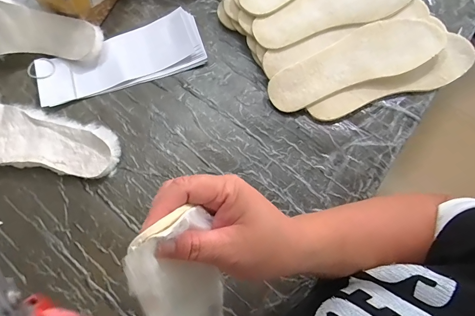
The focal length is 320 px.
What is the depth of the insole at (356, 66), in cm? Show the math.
Edges: (267, 91), (442, 29)
Actual size ≈ 27.9 cm
Size in pixels = √((442 - 267)² + (91 - 29)²) = 186 px
Depth = focal length × actual size / size in pixels = 320 × 27.9 / 186 = 48.0 cm
